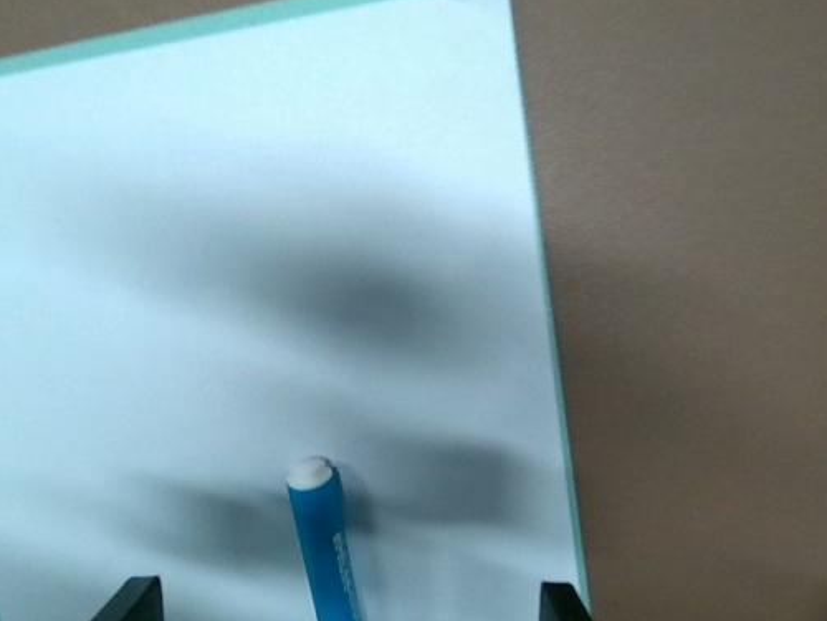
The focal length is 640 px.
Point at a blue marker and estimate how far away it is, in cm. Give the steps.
Location: (316, 494)
Edge pixels: (316, 614), (360, 605)
Apparent size = √((360 − 316)² + (614 − 605)²) = 45 px
Actual size ≈ 1.5 cm
Distance = focal length × actual size / apparent size = 640 × 1.5 / 45 = 21.3 cm
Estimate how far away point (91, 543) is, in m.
0.23
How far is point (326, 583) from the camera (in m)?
0.21
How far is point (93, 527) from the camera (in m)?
0.22
